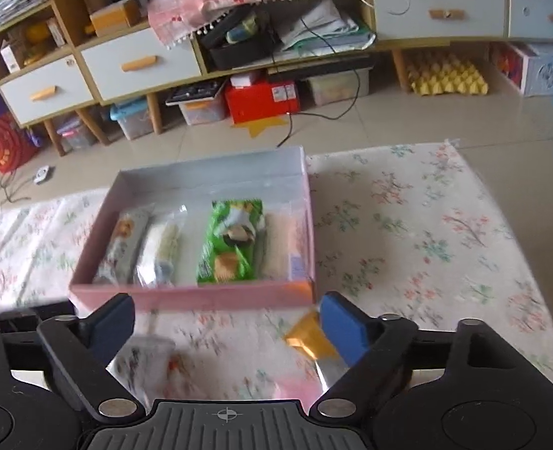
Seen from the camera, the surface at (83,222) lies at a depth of 46.6 cm.
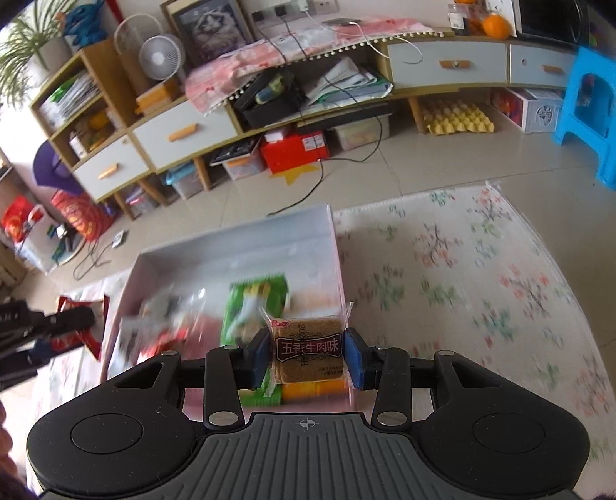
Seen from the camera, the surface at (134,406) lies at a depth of 5.4 cm.
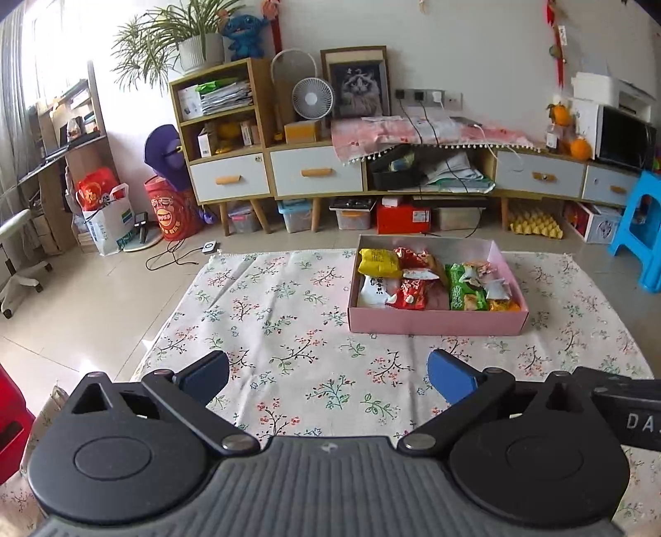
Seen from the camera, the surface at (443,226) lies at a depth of 122.2 cm.
